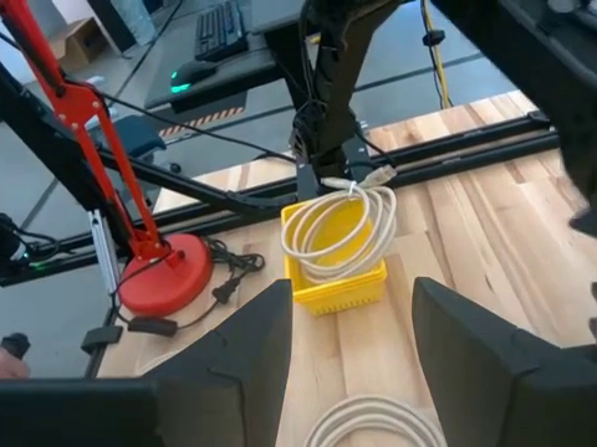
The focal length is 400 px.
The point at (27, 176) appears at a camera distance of 3303 millimetres.
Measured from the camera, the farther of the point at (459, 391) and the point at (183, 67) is the point at (183, 67).
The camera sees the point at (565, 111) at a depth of 211 millimetres.
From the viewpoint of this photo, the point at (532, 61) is 215 millimetres away.
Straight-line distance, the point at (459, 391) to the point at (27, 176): 3921 millimetres.
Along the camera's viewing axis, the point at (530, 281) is 448 millimetres out.
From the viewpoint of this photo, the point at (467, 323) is 76 millimetres away.
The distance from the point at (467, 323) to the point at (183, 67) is 1127 millimetres.
